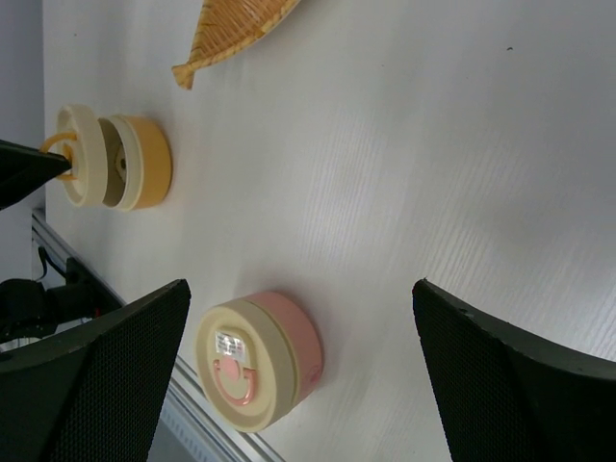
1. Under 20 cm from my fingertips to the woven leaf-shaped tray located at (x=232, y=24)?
No.
